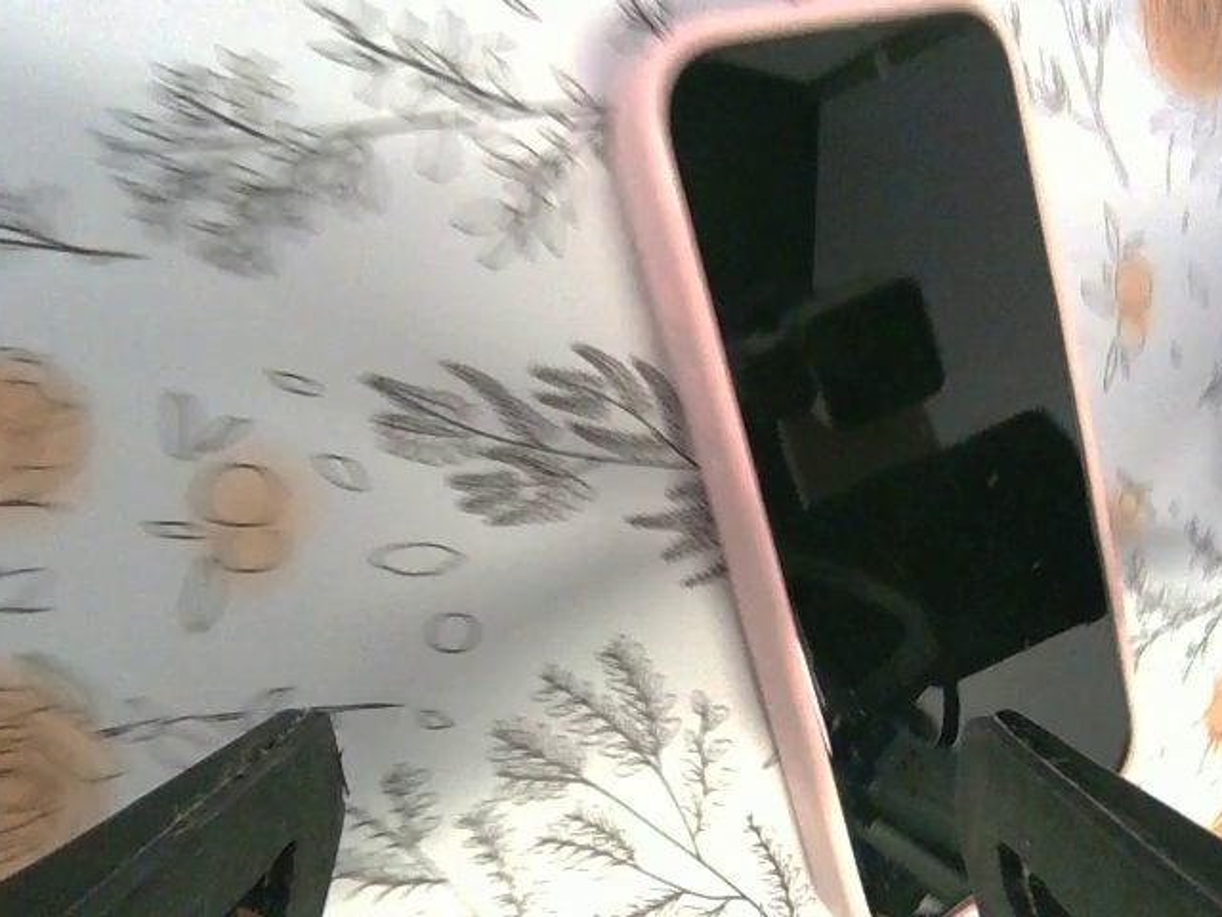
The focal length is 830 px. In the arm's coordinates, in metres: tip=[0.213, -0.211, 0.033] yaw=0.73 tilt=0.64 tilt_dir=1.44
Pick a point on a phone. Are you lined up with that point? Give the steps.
Phone: pixel (827, 186)
Spot straight below the gripper: (562, 690)
Gap right in the image ≈ 0.038 m
Gap up in the image ≈ 0.073 m
Image right, in the arm's axes = (cos(yaw), sin(yaw)) = (cos(0.73), sin(0.73)) = (0.745, 0.667)
Image up, in the arm's axes = (-sin(yaw), cos(yaw)) = (-0.667, 0.745)
Move = gap right × image right + gap up × image up = 0.038 × (0.745, 0.667) + 0.073 × (-0.667, 0.745) = (-0.020, 0.080) m
Target = tip + move = (0.213, -0.211) + (-0.020, 0.080) = (0.193, -0.131) m
Length of the move = √((-0.020)² + 0.080²) = 0.082 m
Lined up (within 0.02 m)? 0.082 ≥ 0.02, so no
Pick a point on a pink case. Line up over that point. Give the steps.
Pink case: pixel (642, 148)
Spot straight below the gripper: (562, 690)
Gap right in the image ≈ 0.009 m
Gap up in the image ≈ 0.076 m
Image right, in the arm's axes = (cos(yaw), sin(yaw)) = (cos(0.73), sin(0.73)) = (0.745, 0.667)
Image up, in the arm's axes = (-sin(yaw), cos(yaw)) = (-0.667, 0.745)
Move = gap right × image right + gap up × image up = 0.009 × (0.745, 0.667) + 0.076 × (-0.667, 0.745) = (-0.044, 0.063) m
Target = tip + move = (0.213, -0.211) + (-0.044, 0.063) = (0.169, -0.148) m
Length of the move = √((-0.044)² + 0.063²) = 0.077 m
Lined up before moving (within 0.02 m)? 0.077 ≥ 0.02, so no
